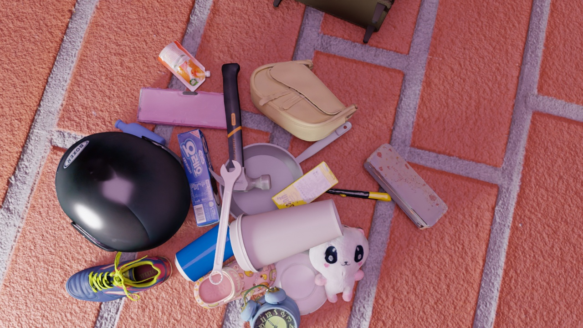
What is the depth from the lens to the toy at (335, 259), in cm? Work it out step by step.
Edge pixels: (344, 225), (344, 300)
Actual size across the line of sight ≈ 17.2 cm
Size in pixels = 300 − 225 = 75 px
Focal length ≈ 420 px
Distance from the camera = focal length × actual size ÷ size in pixels = 420 × 17.2 ÷ 75 = 96.3 cm
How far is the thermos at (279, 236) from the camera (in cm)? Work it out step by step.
Edge pixels: (231, 247), (341, 226)
Actual size across the line of sight ≈ 23.9 cm
Size in pixels = √((341 − 231)² + (247 − 226)²) = 112 px
Distance from the camera = focal length × actual size ÷ size in pixels = 420 × 23.9 ÷ 112 = 89.6 cm
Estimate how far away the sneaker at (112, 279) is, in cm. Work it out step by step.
Edge pixels: (68, 279), (170, 274)
Actual size across the line of sight ≈ 23.0 cm
Size in pixels = √((170 − 68)² + (279 − 274)²) = 102 px
Distance from the camera = focal length × actual size ÷ size in pixels = 420 × 23.0 ÷ 102 = 94.7 cm
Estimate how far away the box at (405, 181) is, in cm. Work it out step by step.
Edge pixels: (373, 151), (437, 221)
Actual size across the line of sight ≈ 22.4 cm
Size in pixels = √((437 − 373)² + (221 − 151)²) = 95 px
Distance from the camera = focal length × actual size ÷ size in pixels = 420 × 22.4 ÷ 95 = 99.0 cm
